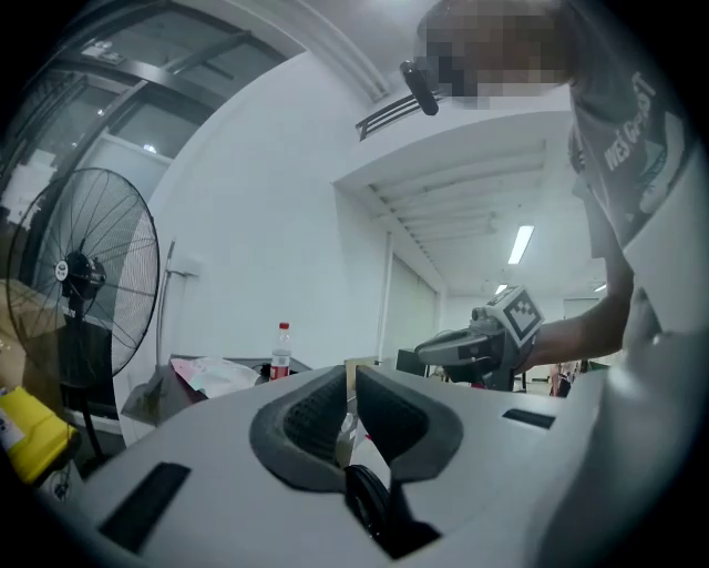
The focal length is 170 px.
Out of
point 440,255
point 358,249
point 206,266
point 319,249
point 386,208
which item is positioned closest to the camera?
point 206,266

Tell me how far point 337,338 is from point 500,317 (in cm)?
145.2

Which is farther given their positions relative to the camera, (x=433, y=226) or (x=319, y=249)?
(x=433, y=226)

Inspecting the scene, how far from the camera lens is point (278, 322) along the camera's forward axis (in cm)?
108.7

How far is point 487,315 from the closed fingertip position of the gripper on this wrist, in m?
0.223

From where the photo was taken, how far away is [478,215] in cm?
178.9

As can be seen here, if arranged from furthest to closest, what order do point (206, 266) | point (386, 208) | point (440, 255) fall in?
point (440, 255) > point (386, 208) > point (206, 266)

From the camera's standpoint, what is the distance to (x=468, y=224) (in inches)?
79.45

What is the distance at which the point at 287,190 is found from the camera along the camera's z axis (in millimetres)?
1122

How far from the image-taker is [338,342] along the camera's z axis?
1519 millimetres

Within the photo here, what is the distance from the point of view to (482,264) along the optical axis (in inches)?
116.88

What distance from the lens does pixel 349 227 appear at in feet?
5.422

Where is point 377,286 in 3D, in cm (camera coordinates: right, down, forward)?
(30.6, 2.3, 204.1)

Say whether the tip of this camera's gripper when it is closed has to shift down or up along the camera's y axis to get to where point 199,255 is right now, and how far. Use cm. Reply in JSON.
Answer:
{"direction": "up", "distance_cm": 21.4}

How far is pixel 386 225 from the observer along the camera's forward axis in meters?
2.210

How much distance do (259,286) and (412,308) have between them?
3051mm

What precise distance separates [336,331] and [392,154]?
1.571 m

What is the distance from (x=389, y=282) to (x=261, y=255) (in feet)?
5.224

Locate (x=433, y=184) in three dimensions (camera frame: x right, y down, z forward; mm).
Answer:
(884, -1091, 1553)

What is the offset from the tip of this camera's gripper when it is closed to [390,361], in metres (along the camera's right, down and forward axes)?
(0.627, 1.217, 2.495)

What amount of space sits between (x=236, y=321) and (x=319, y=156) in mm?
1550

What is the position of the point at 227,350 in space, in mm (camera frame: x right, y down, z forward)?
(-742, 388, 823)

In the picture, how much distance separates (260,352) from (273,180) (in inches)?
47.36

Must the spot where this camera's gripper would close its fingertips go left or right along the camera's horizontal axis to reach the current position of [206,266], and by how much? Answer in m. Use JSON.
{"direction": "left", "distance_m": 0.814}

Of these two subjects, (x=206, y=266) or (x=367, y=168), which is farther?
(x=367, y=168)

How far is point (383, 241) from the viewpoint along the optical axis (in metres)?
2.186
